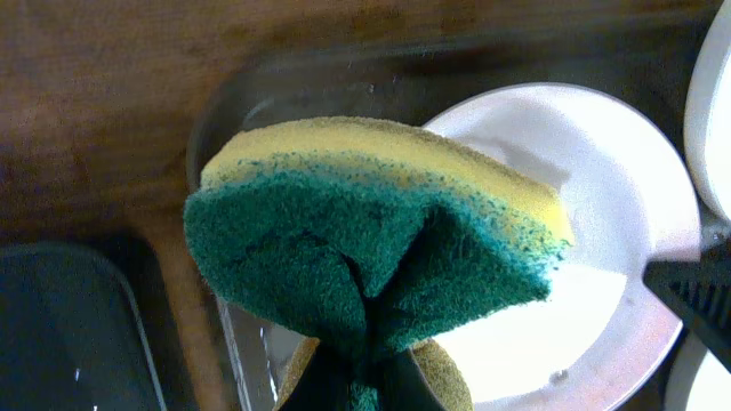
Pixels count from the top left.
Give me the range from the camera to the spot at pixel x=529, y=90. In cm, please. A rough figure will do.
18 centimeters.

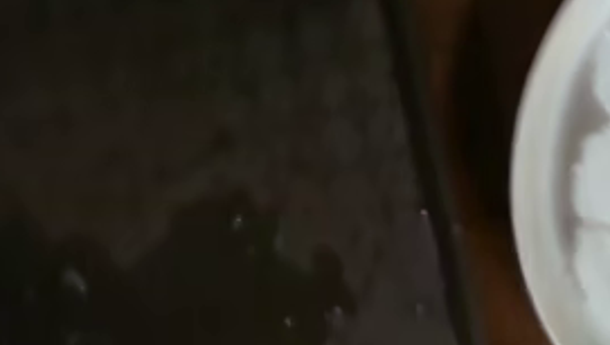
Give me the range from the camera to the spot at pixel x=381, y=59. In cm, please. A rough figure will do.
24 centimeters.

